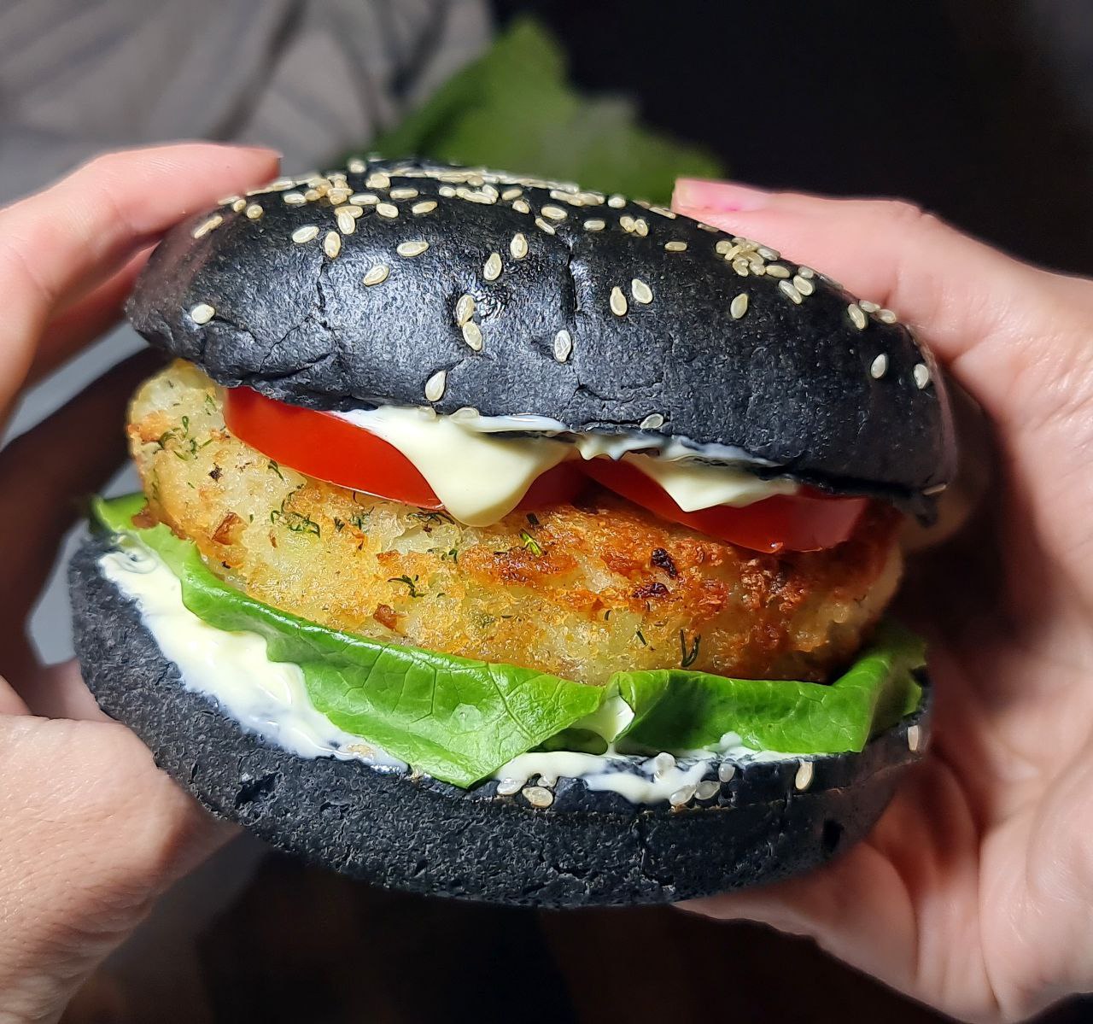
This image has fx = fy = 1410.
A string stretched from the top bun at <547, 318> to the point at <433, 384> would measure 0.6 inches.
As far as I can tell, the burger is 7.2 inches from the camera.
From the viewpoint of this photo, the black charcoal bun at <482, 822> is 6.9 inches away.
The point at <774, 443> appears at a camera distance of 6.8 inches.
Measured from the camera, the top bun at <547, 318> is 6.6 inches away.
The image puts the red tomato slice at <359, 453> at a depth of 7.1 inches.
